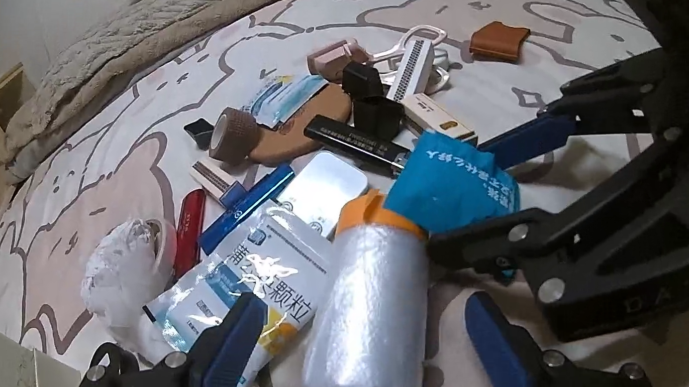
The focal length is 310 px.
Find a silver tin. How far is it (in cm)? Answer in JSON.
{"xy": [325, 186], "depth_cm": 17.8}
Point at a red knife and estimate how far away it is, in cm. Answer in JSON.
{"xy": [189, 232], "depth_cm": 19.7}
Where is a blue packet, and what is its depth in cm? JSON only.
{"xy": [456, 182], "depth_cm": 13.1}
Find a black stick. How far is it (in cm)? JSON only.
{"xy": [355, 141], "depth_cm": 18.6}
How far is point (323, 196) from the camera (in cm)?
17.6
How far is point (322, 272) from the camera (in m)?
0.151
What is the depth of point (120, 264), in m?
0.159
